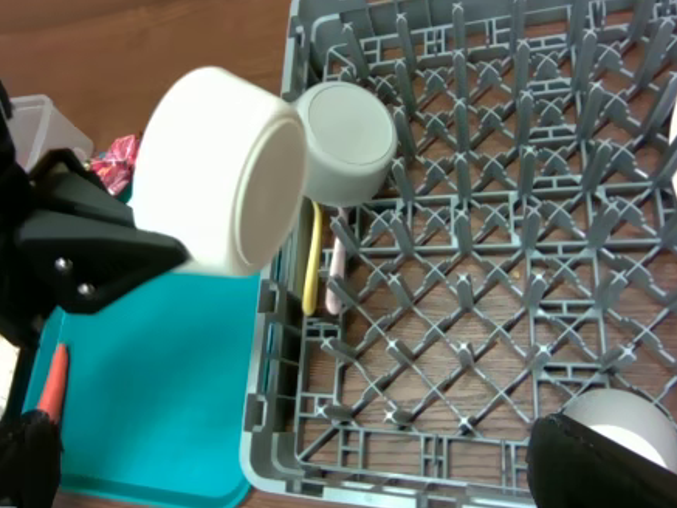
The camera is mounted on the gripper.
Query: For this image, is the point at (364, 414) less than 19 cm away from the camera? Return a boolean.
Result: False
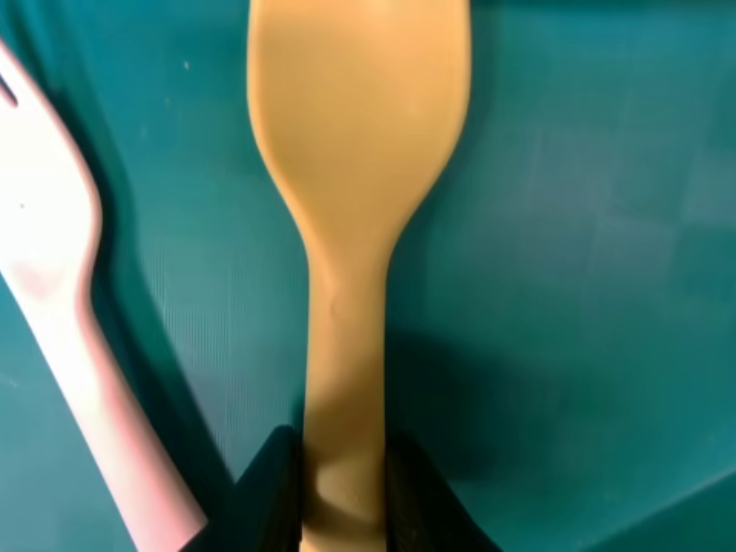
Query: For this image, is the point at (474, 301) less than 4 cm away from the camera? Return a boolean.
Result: False
